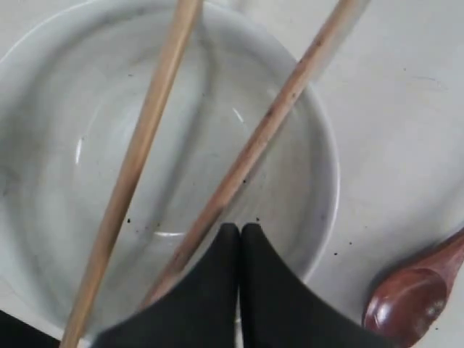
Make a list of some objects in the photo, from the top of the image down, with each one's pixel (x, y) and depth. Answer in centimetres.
- white bowl: [72, 90]; 14.4 cm
- brown wooden spoon: [404, 307]; 17.5 cm

